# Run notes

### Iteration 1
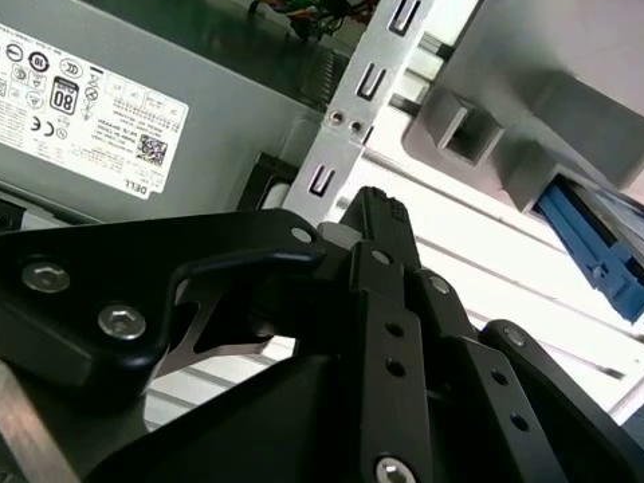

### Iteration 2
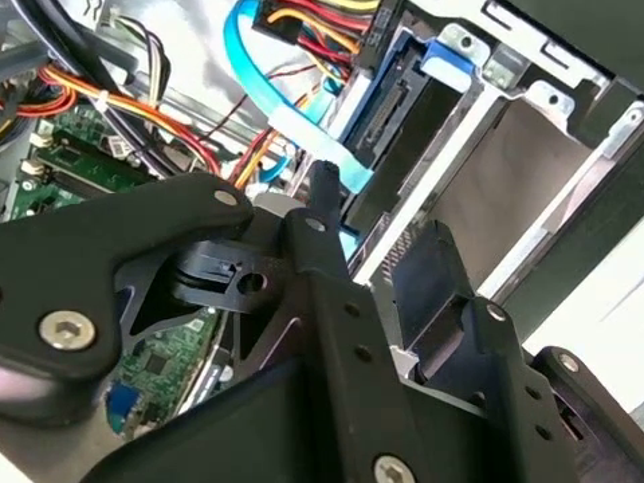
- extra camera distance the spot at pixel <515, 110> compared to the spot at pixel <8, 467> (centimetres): 23.9
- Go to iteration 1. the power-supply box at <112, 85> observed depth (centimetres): 18.9
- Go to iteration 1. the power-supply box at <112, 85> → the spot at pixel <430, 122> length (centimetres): 21.0
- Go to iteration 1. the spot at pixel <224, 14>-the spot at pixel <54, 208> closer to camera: spot at pixel <54, 208>
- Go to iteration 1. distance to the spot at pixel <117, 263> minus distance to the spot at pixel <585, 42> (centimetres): -23.1
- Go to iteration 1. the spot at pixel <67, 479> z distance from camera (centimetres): 6.6
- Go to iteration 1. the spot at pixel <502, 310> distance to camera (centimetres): 41.9
